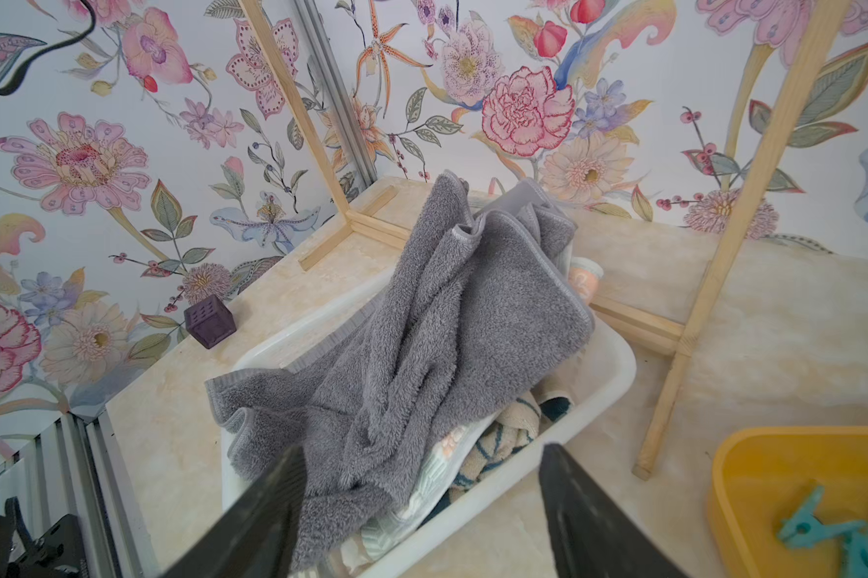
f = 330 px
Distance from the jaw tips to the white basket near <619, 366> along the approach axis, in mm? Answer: 146mm
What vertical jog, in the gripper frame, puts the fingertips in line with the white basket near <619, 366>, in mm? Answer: 87mm down
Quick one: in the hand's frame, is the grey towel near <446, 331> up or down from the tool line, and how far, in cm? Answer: 7cm down
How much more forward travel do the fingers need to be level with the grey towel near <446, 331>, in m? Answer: 0.17m
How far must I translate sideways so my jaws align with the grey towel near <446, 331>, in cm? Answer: 2cm right
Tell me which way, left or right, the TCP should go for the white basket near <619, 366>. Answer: right
